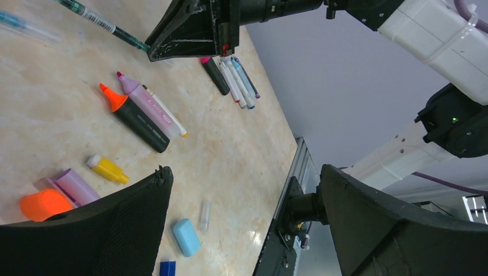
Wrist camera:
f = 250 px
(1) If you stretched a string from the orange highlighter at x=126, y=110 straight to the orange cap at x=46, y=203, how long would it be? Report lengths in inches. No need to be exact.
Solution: 5 inches
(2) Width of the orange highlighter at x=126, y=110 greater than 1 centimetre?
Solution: yes
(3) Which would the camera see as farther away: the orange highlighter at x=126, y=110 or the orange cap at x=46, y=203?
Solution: the orange highlighter
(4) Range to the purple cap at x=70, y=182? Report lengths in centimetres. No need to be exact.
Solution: 20 centimetres
